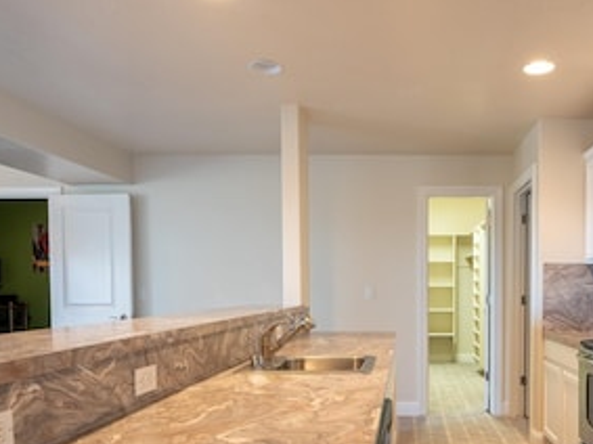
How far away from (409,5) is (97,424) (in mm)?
1963

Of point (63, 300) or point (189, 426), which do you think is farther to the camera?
point (63, 300)

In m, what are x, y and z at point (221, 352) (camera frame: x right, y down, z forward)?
(-0.27, 0.51, 2.01)

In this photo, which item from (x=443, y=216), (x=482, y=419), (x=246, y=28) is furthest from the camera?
(x=443, y=216)

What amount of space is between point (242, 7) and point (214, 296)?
314 cm

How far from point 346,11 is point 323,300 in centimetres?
286

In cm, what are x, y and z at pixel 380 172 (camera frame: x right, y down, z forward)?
(81, -43, 480)

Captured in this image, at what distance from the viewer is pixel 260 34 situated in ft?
8.92

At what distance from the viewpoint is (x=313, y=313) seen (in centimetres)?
478

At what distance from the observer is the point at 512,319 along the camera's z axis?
13.8 ft

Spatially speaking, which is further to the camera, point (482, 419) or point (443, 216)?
point (443, 216)

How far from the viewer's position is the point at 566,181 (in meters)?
3.38

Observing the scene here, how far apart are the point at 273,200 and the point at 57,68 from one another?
2.11 metres

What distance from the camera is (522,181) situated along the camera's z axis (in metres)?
4.03

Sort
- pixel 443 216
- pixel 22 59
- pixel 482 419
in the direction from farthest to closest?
pixel 443 216 > pixel 482 419 > pixel 22 59

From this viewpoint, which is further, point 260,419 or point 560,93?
point 560,93

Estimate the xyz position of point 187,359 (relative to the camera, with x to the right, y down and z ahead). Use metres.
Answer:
(-0.33, 0.46, 1.73)

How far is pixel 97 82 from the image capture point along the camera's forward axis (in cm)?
357

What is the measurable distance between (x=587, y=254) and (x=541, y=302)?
17.8 inches

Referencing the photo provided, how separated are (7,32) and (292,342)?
2.00 m

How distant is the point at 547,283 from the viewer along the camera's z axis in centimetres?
329

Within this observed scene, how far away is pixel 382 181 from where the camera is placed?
4.79 metres

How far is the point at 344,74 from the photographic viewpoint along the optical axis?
3092mm
